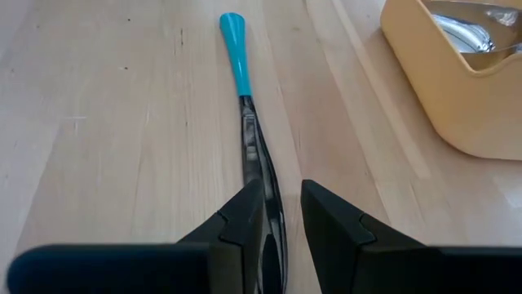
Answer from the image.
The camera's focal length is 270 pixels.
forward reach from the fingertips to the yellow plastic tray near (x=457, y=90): 8.1 cm
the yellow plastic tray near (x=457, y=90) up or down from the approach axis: up
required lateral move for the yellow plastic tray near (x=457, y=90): right
